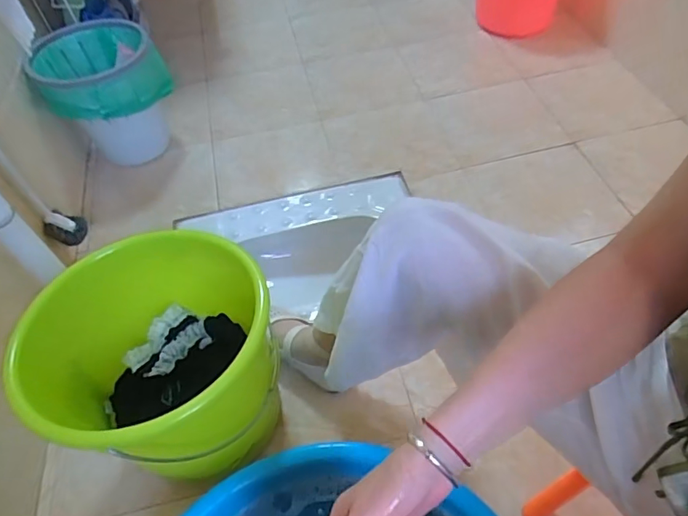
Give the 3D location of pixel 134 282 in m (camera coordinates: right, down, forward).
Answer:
(-0.306, 0.036, 0.745)

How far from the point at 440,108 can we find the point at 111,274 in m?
1.03

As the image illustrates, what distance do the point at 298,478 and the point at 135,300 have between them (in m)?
0.36

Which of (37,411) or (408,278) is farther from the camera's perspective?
(37,411)

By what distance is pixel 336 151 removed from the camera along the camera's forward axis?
1.26m

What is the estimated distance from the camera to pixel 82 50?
3.890 ft

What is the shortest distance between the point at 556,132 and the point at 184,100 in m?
0.97

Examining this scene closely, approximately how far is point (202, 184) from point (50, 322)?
0.60 m

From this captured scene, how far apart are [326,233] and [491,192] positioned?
40.8 cm

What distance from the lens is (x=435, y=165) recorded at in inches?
47.57

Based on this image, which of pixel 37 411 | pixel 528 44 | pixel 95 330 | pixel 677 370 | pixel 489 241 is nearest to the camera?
pixel 677 370

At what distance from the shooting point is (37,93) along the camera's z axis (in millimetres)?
1053

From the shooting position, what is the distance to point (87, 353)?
74.2 centimetres

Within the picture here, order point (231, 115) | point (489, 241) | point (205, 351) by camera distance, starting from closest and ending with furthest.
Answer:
point (489, 241) → point (205, 351) → point (231, 115)

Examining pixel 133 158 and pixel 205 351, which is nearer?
pixel 205 351

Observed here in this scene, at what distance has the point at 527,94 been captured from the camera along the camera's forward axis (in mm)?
1389

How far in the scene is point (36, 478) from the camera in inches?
30.94

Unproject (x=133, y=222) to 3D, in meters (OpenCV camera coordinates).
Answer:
(-0.488, -0.082, 1.189)

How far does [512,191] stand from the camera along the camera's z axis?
117.0cm

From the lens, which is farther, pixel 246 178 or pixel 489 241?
pixel 246 178

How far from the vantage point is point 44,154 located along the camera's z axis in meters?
1.08

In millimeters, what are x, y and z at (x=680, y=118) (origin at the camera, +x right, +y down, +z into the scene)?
(892, -369, 1253)

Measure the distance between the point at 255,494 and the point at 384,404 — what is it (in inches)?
11.28
